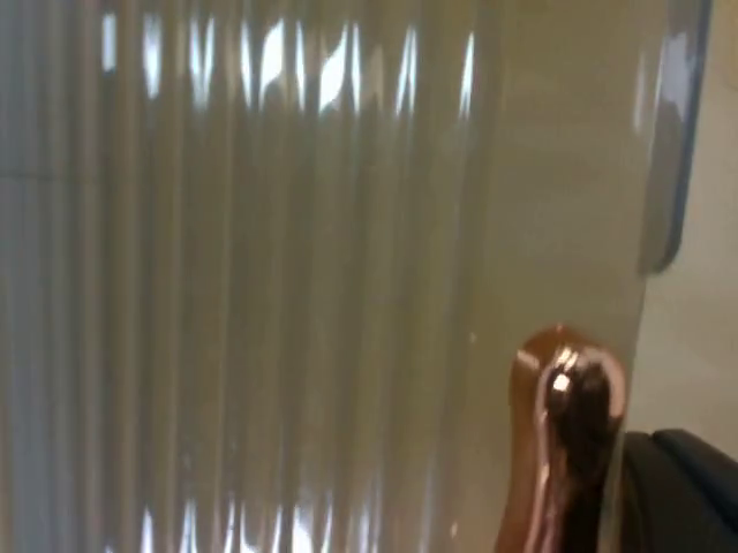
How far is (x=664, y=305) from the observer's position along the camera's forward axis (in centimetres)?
29.7

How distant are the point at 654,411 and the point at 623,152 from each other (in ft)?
0.372

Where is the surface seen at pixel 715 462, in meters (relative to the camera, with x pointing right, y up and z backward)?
(0.049, -0.025, -0.103)

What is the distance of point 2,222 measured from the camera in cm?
34.0

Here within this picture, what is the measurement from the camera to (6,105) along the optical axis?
0.335m

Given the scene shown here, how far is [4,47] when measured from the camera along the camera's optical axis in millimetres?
332

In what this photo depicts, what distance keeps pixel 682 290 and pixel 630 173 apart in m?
0.059

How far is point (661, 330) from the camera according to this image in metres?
0.296

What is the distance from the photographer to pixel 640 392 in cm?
30.4

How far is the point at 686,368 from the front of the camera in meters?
0.288

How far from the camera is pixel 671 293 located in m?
0.295

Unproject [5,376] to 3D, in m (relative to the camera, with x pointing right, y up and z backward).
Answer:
(-0.179, -0.042, -0.346)

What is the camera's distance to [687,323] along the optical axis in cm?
28.8

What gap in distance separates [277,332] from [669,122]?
19.4 cm

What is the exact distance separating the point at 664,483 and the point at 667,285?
0.219 meters

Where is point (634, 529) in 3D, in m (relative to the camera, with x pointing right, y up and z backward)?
(0.038, -0.035, -0.104)
